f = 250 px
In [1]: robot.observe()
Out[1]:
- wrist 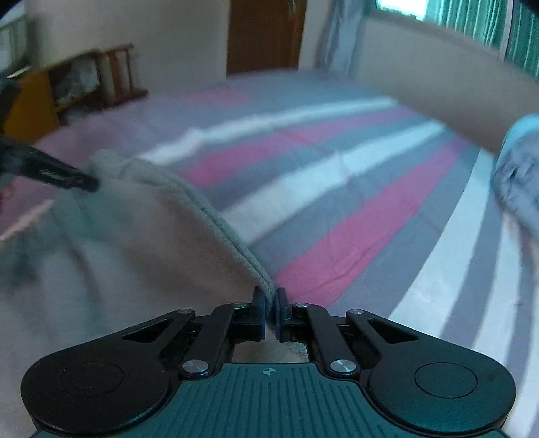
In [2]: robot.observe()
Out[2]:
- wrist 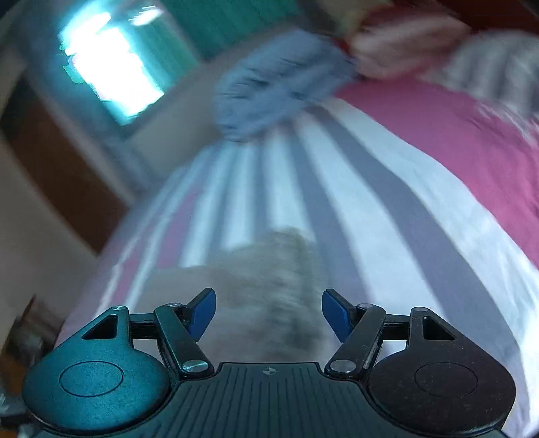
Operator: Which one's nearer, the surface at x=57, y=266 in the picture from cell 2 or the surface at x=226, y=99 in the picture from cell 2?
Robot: The surface at x=226, y=99 in the picture from cell 2.
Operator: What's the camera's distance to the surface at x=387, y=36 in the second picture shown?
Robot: ~56.8 centimeters.
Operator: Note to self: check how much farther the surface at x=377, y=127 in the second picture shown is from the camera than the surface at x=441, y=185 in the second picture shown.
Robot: ~18.8 centimeters.
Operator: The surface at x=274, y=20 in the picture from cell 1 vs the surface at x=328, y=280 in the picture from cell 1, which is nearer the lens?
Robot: The surface at x=328, y=280 in the picture from cell 1.
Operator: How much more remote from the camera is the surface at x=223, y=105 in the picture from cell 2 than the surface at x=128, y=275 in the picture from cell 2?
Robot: ~19.4 centimeters.
